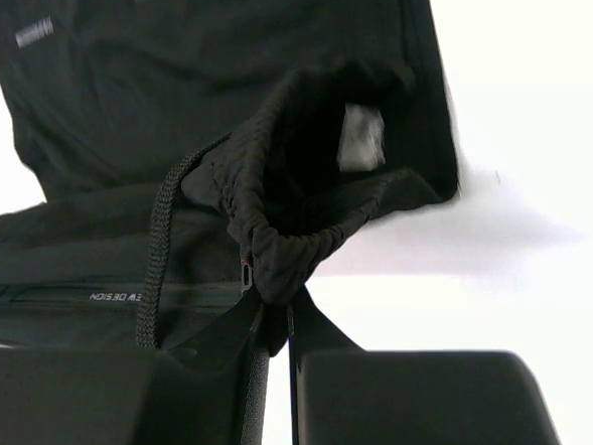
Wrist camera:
### Can you tell how far pixel (15, 26) is from the camera?
41.4 cm

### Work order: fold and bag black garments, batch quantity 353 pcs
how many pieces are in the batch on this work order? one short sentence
The batch quantity is 353 pcs.

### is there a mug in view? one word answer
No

### Pixel (381, 159) — depth?
26.8 cm

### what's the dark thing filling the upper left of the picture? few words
a piece of black clothing

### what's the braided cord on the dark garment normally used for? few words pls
tightening or tying the garment

### At what distance from the camera does the point seen at (279, 258) appear?
11.2 cm

